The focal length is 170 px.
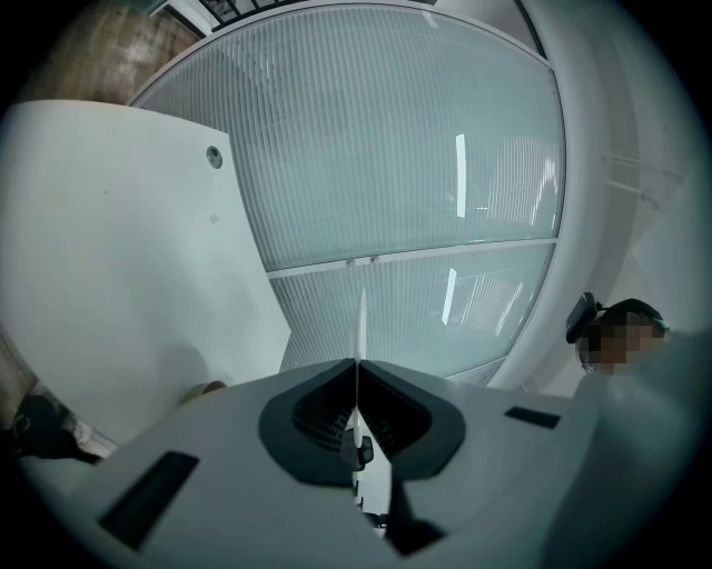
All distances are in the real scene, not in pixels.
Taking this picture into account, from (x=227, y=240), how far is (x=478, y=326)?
1.35 m

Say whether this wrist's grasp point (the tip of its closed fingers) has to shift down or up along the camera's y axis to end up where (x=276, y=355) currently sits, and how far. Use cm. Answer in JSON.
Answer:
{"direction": "down", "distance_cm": 21.9}

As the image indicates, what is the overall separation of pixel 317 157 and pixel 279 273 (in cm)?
45.9

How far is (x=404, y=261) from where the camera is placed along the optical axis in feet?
2.30

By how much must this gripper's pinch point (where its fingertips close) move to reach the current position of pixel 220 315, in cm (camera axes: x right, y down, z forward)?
(-33.1, 2.4, 22.4)

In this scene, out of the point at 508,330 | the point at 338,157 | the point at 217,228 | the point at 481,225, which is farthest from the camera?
the point at 508,330

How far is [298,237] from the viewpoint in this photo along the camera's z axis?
620 mm

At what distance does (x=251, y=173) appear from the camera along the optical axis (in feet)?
1.59

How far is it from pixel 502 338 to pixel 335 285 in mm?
1376

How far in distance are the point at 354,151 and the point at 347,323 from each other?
75.2 cm

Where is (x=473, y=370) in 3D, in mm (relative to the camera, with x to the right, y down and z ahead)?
(1055, 795, 1232)

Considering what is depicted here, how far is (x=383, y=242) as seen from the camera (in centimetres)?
65.6

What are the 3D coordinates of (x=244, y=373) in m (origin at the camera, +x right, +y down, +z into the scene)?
(-0.301, 0.247, 0.370)

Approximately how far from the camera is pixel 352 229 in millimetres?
622

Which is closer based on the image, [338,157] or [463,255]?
[338,157]

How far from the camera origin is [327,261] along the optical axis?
648mm

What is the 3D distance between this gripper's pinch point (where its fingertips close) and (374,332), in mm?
815

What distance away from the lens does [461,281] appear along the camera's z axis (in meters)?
0.78

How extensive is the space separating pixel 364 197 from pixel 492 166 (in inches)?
22.54

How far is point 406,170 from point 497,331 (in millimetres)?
1264

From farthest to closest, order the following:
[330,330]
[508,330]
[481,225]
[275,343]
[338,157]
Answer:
1. [508,330]
2. [330,330]
3. [481,225]
4. [275,343]
5. [338,157]

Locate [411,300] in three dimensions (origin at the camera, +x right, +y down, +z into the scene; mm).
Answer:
(271, 89, 803)

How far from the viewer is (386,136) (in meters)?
0.46

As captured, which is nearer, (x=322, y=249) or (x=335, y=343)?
(x=322, y=249)

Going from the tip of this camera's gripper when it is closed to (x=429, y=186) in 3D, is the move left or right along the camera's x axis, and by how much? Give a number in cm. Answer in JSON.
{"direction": "right", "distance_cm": 27.0}

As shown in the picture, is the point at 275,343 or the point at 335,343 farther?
the point at 335,343

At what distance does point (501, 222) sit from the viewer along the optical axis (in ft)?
2.06
